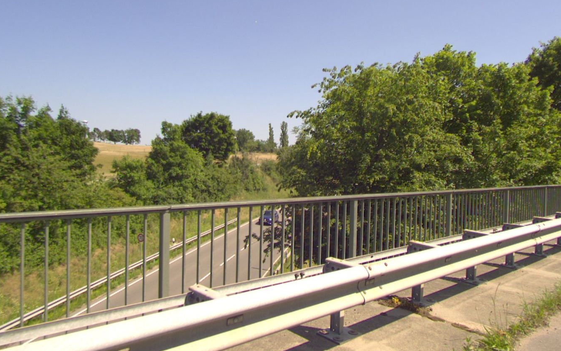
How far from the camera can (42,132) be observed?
88.5 feet

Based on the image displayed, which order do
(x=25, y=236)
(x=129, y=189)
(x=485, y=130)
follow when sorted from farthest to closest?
(x=129, y=189)
(x=25, y=236)
(x=485, y=130)

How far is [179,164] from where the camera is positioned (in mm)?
48456

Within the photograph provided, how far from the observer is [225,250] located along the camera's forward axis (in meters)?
38.6

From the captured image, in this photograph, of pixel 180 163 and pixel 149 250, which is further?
pixel 180 163

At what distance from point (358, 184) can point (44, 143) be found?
23200 mm

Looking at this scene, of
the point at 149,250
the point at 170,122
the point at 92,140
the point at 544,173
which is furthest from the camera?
the point at 170,122

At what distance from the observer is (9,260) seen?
923 inches

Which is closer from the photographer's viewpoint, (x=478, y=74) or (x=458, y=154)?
(x=458, y=154)

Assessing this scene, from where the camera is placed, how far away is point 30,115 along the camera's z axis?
2855 centimetres

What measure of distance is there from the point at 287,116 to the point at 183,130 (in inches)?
1802

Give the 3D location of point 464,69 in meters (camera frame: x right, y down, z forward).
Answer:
(6.96, -3.87, 16.04)

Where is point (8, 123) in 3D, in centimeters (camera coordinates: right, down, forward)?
(-1782, -328, 2635)

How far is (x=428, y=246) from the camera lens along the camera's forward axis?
10783 mm

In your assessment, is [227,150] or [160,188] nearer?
[160,188]

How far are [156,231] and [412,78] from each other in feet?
108

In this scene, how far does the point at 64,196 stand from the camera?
2648cm

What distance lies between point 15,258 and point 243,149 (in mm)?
55932

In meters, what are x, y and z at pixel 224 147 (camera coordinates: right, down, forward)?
(-8.04, -3.91, 59.46)

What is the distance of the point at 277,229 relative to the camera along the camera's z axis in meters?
15.0

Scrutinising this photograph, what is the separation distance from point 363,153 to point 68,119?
86.1ft

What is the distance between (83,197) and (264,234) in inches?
805

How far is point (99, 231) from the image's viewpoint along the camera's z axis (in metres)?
33.4
